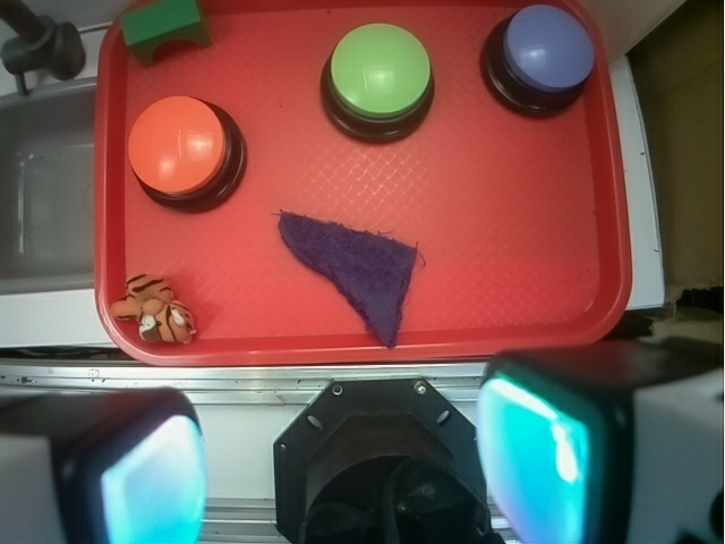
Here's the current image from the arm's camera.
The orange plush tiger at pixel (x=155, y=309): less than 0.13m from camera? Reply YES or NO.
NO
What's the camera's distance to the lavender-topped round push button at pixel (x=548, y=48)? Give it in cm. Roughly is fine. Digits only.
26
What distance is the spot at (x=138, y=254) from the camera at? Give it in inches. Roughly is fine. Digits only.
12
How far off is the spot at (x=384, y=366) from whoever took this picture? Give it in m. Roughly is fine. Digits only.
0.29
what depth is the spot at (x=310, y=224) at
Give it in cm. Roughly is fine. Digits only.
29
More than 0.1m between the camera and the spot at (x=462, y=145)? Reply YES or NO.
YES
